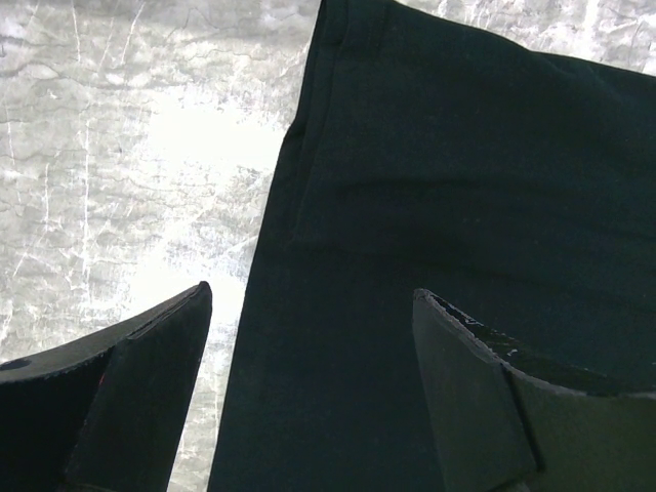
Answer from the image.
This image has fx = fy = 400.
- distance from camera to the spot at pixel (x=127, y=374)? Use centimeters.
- Depth: 8.9 centimeters.
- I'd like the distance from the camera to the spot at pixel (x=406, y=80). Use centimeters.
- The camera is 22.7 centimeters from the spot at pixel (x=406, y=80).
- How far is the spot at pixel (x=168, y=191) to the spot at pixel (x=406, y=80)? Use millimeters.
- About 153 millimeters apart.
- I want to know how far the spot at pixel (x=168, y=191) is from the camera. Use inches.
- 9.4 inches or so.
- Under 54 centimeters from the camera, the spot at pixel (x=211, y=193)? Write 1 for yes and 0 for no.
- 1
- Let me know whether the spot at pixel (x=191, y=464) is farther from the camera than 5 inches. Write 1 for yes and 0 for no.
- 1
